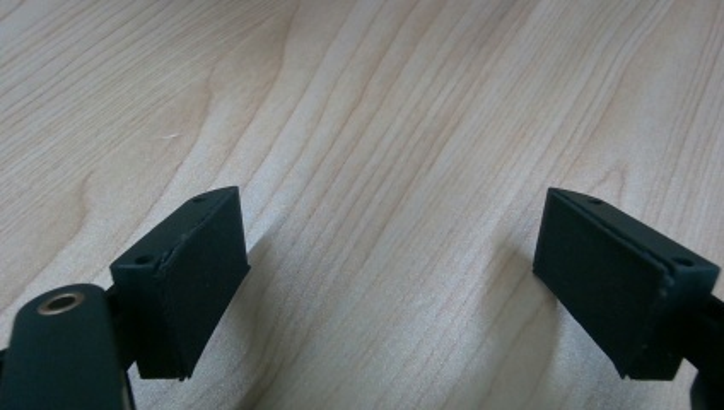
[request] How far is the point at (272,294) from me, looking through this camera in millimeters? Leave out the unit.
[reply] 98
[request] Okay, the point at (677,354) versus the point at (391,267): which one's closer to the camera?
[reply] point at (677,354)
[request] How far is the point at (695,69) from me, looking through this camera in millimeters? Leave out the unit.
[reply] 134
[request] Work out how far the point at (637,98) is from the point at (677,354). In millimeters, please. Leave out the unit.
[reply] 99
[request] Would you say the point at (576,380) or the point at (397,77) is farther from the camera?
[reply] point at (397,77)
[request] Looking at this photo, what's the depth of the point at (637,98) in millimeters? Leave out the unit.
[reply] 128
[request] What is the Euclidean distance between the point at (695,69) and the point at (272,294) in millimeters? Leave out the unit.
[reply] 166
